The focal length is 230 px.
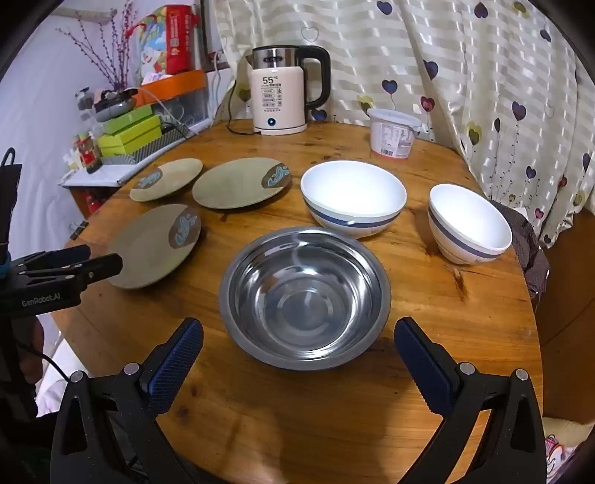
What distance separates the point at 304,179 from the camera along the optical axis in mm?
234

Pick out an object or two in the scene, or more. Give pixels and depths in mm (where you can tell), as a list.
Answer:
- electric kettle (279, 101): 456 mm
- steel bowl (305, 298): 204 mm
- blue band (353, 221)
- white plastic tub (394, 134): 373 mm
- heart-patterned curtain (483, 93)

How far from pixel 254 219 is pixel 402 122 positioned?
0.332m

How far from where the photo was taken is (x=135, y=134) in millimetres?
480

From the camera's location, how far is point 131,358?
160 millimetres

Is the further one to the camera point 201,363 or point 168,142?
point 168,142

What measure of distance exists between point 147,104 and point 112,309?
2.364 feet

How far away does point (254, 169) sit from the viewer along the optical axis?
36.0 centimetres

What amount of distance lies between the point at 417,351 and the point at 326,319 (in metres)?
0.118

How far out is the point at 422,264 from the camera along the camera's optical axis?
0.748 feet

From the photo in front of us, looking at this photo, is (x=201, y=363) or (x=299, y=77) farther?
(x=299, y=77)

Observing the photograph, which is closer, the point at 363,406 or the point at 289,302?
the point at 363,406

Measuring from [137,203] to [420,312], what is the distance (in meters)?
0.468

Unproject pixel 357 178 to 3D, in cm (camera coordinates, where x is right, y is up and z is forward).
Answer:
(7.3, 8.9, 25.7)

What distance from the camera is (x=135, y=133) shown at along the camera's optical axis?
47.7cm

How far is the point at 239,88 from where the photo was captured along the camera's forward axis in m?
0.628

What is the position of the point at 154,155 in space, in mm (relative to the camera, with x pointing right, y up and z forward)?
(-422, 289, 538)

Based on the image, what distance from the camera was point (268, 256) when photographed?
0.203m
